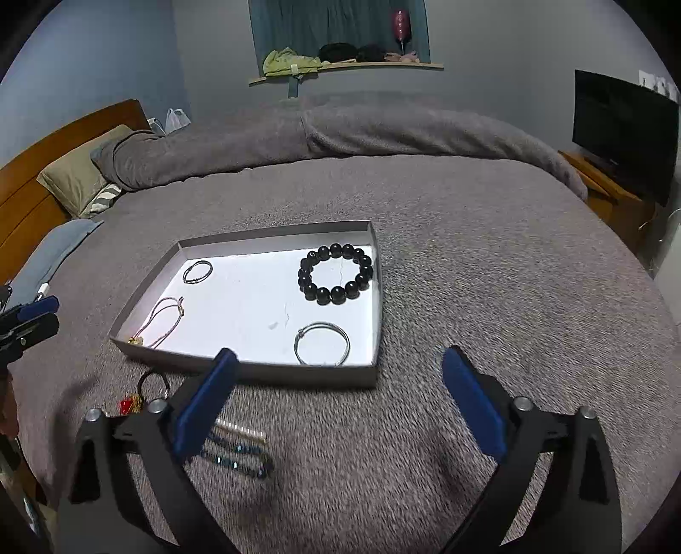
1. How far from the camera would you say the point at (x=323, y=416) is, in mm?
172 mm
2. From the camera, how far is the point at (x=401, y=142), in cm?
59.0 cm
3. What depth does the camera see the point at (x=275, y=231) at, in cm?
32.5 cm
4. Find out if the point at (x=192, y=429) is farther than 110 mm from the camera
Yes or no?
no
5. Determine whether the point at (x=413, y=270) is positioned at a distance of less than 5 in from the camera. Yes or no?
no
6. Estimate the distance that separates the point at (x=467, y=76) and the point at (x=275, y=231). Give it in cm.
230.3 cm
